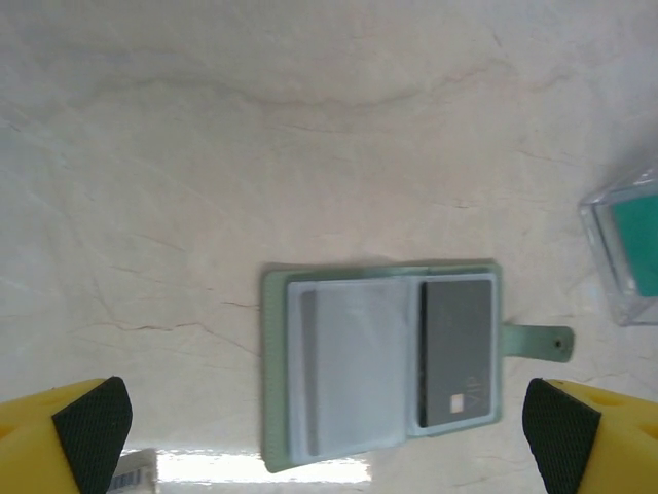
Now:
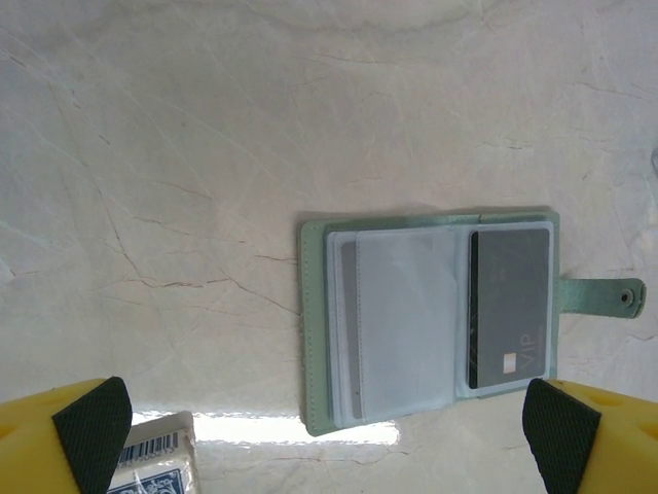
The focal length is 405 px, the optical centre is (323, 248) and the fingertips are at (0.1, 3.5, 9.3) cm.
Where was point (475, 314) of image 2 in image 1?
[425, 357]
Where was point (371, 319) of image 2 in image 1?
[328, 362]
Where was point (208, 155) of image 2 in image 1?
[182, 212]
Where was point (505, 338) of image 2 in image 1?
[453, 379]
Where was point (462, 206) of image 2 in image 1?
[413, 258]
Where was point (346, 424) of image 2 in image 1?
[303, 461]
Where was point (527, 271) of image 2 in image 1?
[472, 318]
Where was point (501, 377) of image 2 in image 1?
[449, 416]
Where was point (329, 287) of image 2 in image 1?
[289, 332]
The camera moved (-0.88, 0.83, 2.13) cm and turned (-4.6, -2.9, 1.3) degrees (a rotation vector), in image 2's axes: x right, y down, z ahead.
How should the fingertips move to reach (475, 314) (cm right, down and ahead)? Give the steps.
Match in image 1: (425, 357)
Lens distortion: small
Corrected for the turn = (425, 357) rotated by (4.6, 2.9, -1.3) degrees = (447, 322)
Disparity in x = 447 - 475 = -28 px
Pixels from centre = 447 - 323 = 124 px
Depth = (focal length * move right - pixels from centre * move ahead) / disparity = (405 * (-0.88) - 124 * 2.13) / (-28) = (-356.4 - 264.12) / (-28) = -620.52 / (-28) = 22.2 cm
Right of the camera = (x - centre x) * depth / focal length = (475 - 323) * 22.2 / 405 = 8.3 cm
Down from the camera = (y - centre y) * depth / focal length = (314 - 248) * 22.2 / 405 = 3.6 cm
Offset = (right, down, depth) - fingertips = (8.3, 3.6, 22.2) - (0.1, 3.5, 9.3) = (8.2, 0.1, 12.9) cm
Would closing now pinch that exact spot? no
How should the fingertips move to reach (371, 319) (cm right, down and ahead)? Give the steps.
Match in image 1: (328, 362)
Lens distortion: small
Corrected for the turn = (328, 362) rotated by (4.6, 2.9, -1.3) degrees = (350, 327)
Disparity in x = 350 - 371 = -21 px
Pixels from centre = 350 - 323 = 27 px
Depth = (focal length * move right - pixels from centre * move ahead) / disparity = (405 * (-0.88) - 27 * 2.13) / (-21) = (-356.4 - 57.51) / (-21) = -413.91 / (-21) = 19.7 cm
Right of the camera = (x - centre x) * depth / focal length = (371 - 323) * 19.7 / 405 = 2.3 cm
Down from the camera = (y - centre y) * depth / focal length = (319 - 248) * 19.7 / 405 = 3.5 cm
Offset = (right, down, depth) - fingertips = (2.3, 3.5, 19.7) - (0.1, 3.5, 9.3) = (2.2, 0.0, 10.4) cm
Would closing now pinch that exact spot? no
